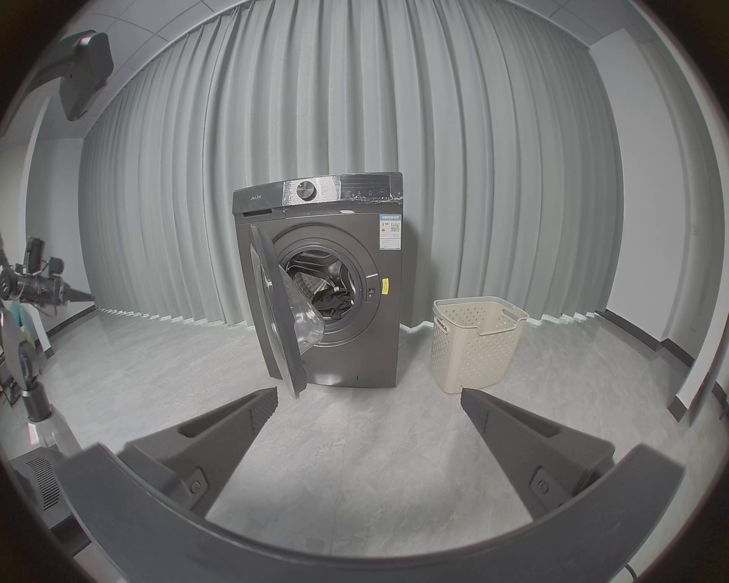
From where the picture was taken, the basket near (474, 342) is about 66.1 centimeters away.
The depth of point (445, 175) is 99.0 centimeters.
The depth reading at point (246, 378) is 85.3 centimeters.
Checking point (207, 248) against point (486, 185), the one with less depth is point (486, 185).
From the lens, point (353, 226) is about 59.5 centimeters away.
